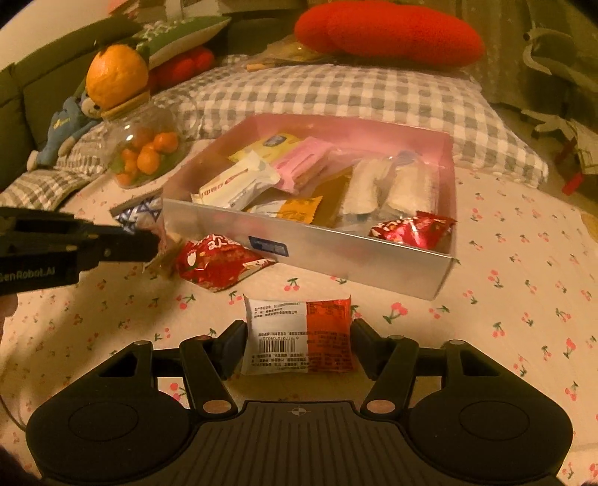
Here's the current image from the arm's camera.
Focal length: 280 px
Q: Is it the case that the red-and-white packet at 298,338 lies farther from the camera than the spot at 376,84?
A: no
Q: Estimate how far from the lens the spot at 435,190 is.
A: 23.9 cm
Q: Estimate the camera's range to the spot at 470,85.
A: 36.1 cm
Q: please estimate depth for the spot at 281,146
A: 30.4 cm
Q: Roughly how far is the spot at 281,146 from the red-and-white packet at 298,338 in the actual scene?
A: 23.8 cm
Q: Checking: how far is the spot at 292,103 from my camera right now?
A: 34.6 cm
